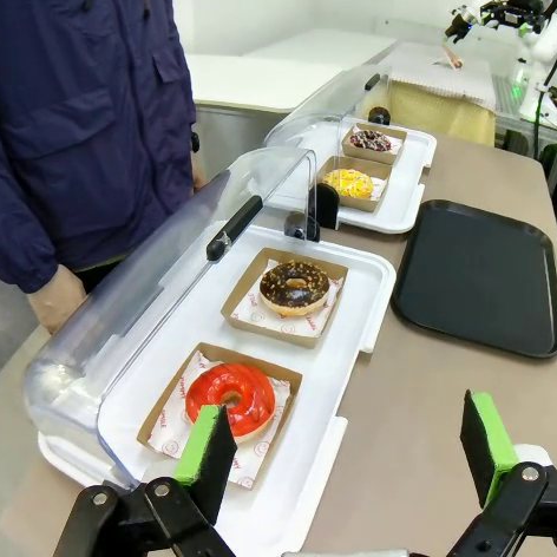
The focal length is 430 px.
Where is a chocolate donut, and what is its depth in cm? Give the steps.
Location: (294, 288)
Edge pixels: (260, 288), (328, 288)
Size in pixels = 328 − 260 = 68 px
Physical size ≈ 9.0 cm
Distance = focal length × physical size ÷ size in pixels = 430 × 9.0 ÷ 68 = 56.9 cm
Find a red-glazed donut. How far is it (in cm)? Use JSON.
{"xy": [238, 386], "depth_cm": 43.6}
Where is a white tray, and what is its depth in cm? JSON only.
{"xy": [393, 217], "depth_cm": 74.4}
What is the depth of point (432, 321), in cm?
57.2
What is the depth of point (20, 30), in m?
0.368
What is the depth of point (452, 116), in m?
1.765
